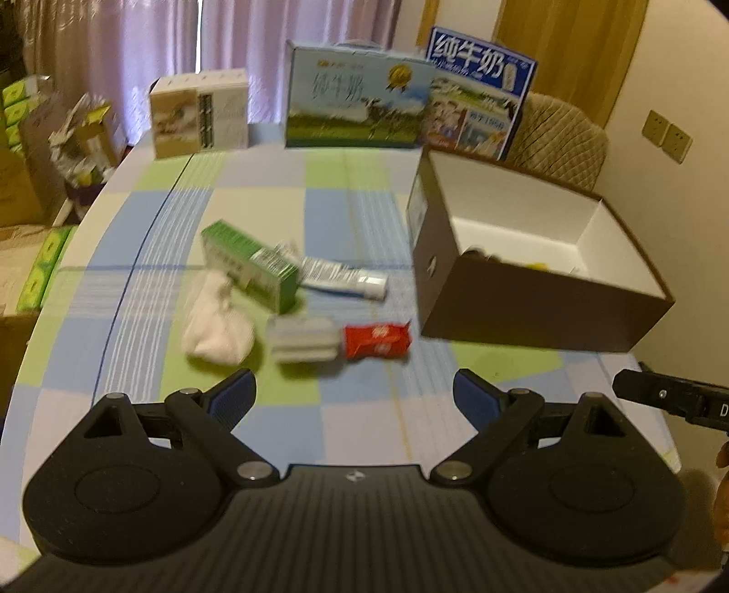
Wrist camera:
From the viewpoint of this photo, the point at (284,45) is 1197 millimetres away.
How much farther the point at (327,23) is than the point at (336,343) from the camera: 841 millimetres.
Judging by eye, the checked table at (151,256) is 373 millimetres from the camera.
In this image, the depth of the point at (402,460) is roughly 264 millimetres.
The camera is separated from the point at (243,430) by 260 millimetres.
